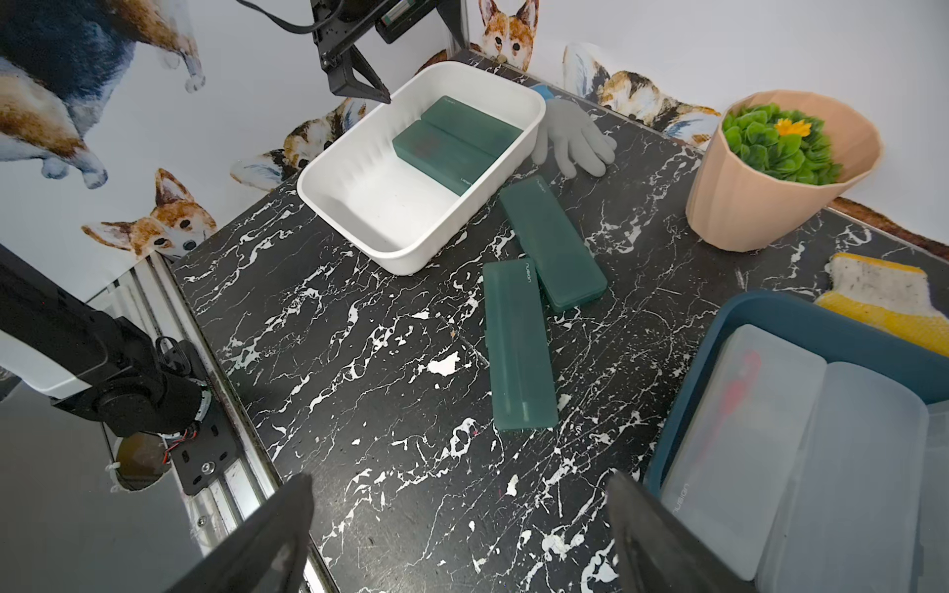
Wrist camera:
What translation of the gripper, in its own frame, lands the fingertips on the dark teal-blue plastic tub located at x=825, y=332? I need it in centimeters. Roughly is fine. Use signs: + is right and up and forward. [34, -7, 20]
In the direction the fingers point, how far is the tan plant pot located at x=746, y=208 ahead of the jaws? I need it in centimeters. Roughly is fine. 30
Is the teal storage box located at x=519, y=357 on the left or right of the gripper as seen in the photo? right
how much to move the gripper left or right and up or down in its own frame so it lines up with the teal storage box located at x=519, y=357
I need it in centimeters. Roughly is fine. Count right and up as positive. [6, -14]
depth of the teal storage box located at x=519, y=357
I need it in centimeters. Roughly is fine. 38
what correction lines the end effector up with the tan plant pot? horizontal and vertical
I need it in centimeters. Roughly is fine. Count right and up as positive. [30, 1]
